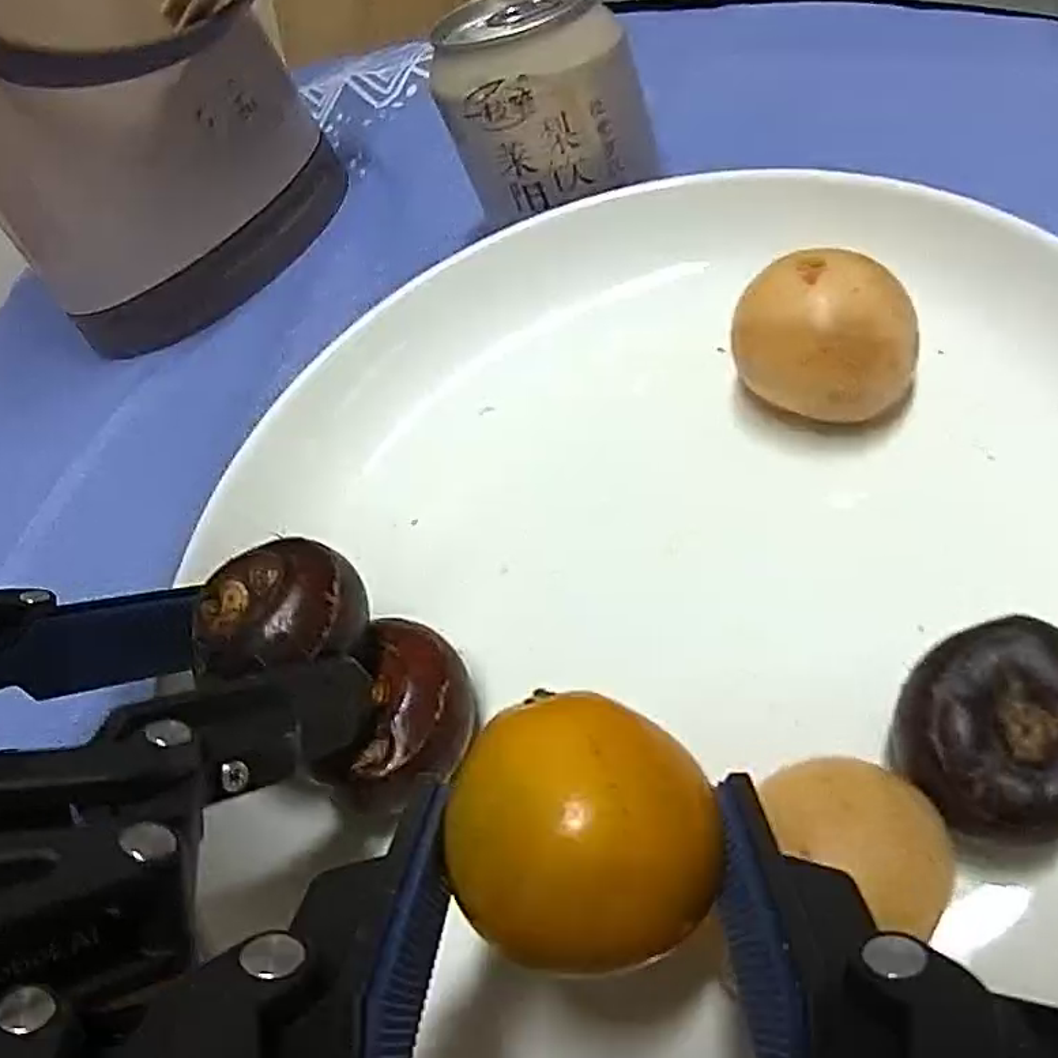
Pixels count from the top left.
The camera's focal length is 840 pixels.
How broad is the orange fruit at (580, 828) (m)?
About 0.035 m across.
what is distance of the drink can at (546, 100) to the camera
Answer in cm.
21.6 cm or so.
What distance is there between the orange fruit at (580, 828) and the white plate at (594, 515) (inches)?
Roughly 4.8 in in a straight line.
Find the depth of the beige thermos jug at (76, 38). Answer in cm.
That's 21.5 cm.
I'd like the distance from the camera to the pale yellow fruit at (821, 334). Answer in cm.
Roughly 17.6 cm.
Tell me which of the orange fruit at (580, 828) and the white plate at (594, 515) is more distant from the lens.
The white plate is the farther one.
